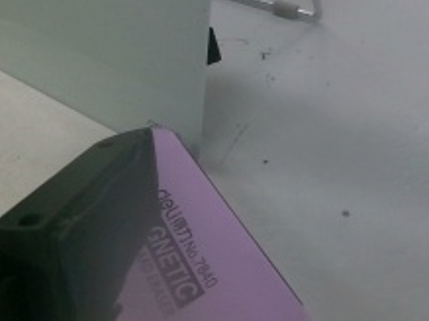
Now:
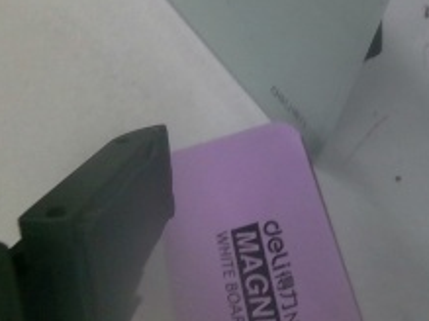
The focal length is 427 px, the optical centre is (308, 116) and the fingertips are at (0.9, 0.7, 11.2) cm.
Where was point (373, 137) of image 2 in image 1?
[240, 141]
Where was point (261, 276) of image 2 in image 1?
[172, 252]
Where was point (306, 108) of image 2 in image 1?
[178, 125]
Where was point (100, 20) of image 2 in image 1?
out of view
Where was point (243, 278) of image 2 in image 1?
[157, 259]
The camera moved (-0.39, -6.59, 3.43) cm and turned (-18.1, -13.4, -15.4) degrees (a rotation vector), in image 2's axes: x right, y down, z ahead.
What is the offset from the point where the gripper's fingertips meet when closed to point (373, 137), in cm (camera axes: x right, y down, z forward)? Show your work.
In image 1: (240, 141)
Lens distortion: small
Without the rotation = (240, 141) rotated by (18.1, 13.4, 15.4) degrees = (354, -1)
Shift in y = -1 − 137 = -138 px
Pixels from centre = -1 − 116 = -117 px
Depth = (focal length × move down − pixels from centre × move ahead) / shift = (427 × (-6.59) − (-117) × 3.43) / (-138) = (-2813.93 − (-401.31)) / (-138) = -2412.62 / (-138) = 17.5 cm
Right of the camera = (x − centre x) × depth / focal length = (373 − 308) × 17.5 / 427 = 2.7 cm
Down from the camera = (y − centre y) × depth / focal length = (137 − 116) × 17.5 / 427 = 0.9 cm
Offset = (right, down, depth) − fingertips = (2.7, 0.9, 17.5) − (0.9, 0.7, 11.2) = (1.8, 0.2, 6.3) cm
Between the fingers? no
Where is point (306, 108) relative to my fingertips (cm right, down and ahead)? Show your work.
In image 1: (178, 125)
Lens distortion: small
Without the rotation = (178, 125) rotated by (18.1, 13.4, 15.4) degrees = (298, -33)
Shift in y = -33 − 108 = -141 px
Pixels from centre = -33 − 116 = -149 px
Depth = (focal length × move down − pixels from centre × move ahead) / shift = (427 × (-6.59) − (-149) × 3.43) / (-141) = (-2813.93 − (-511.07)) / (-141) = -2302.86 / (-141) = 16.3 cm
Right of the camera = (x − centre x) × depth / focal length = (306 − 308) × 16.3 / 427 = -0.1 cm
Down from the camera = (y − centre y) × depth / focal length = (108 − 116) × 16.3 / 427 = -0.3 cm
Offset = (right, down, depth) − fingertips = (-0.1, -0.3, 16.3) − (0.9, 0.7, 11.2) = (-1.0, -1.0, 5.1) cm
Between the fingers? no
